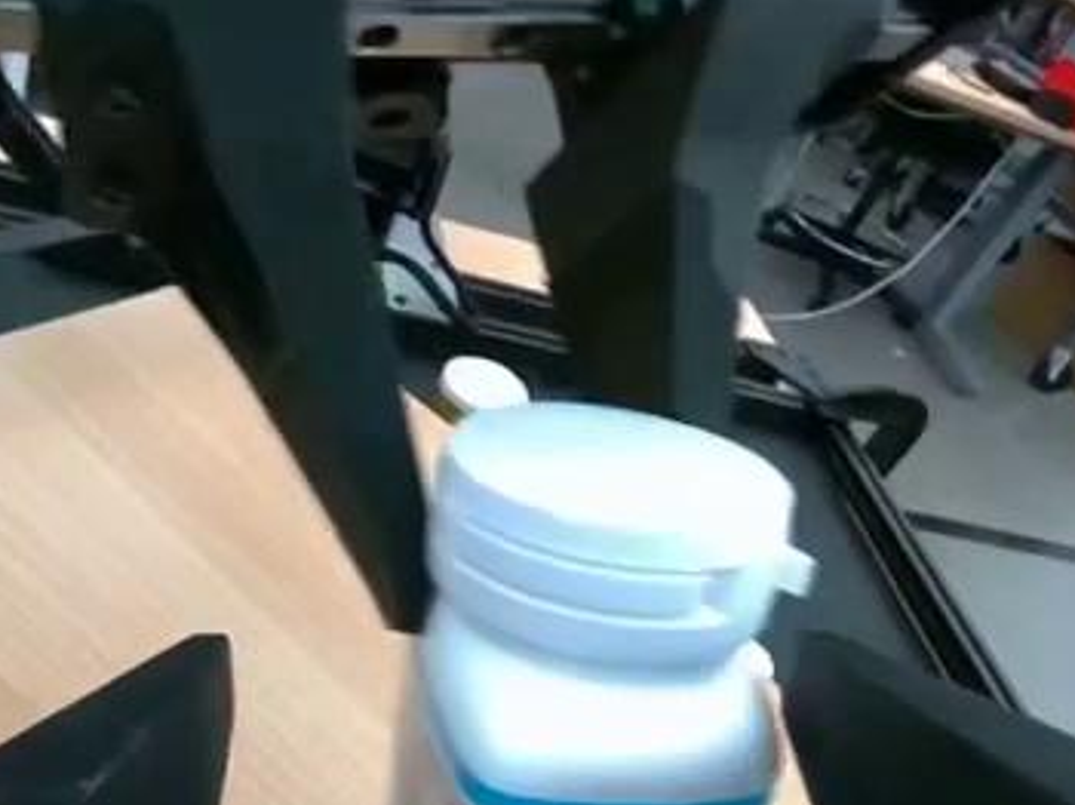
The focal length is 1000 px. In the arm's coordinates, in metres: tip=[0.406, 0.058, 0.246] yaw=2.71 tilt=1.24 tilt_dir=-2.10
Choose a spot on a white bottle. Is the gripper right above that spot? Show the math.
White bottle: at (585, 769)
Spot straight below the gripper: (505, 670)
Gap right in the image ~ 0.004 m
Gap up in the image ~ -0.016 m
Image right, in the arm's axes = (cos(yaw), sin(yaw)) = (cos(2.71), sin(2.71)) = (-0.908, 0.418)
Image up, in the arm's axes = (-sin(yaw), cos(yaw)) = (-0.418, -0.908)
Move = gap right * image right + gap up * image up = 0.004 * (-0.908, 0.418) + (-0.016) * (-0.418, -0.908) = (0.003, 0.016) m
Target = tip + move = (0.406, 0.058) + (0.003, 0.016) = (0.409, 0.074) m
Distance to move = sqrt(0.003**2 + 0.016**2) = 0.016 m
Lined up (within 0.02 m)? 0.016 < 0.02, so yes
